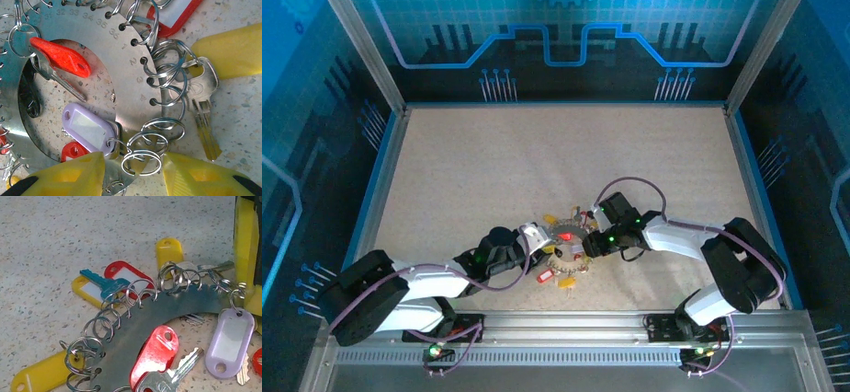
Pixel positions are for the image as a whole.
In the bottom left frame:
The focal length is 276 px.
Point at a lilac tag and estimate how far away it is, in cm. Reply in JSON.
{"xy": [230, 342], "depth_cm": 17.1}
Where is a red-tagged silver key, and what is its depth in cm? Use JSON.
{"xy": [166, 387], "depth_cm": 15.8}
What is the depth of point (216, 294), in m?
0.19
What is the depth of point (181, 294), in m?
0.20
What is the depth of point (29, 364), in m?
0.19
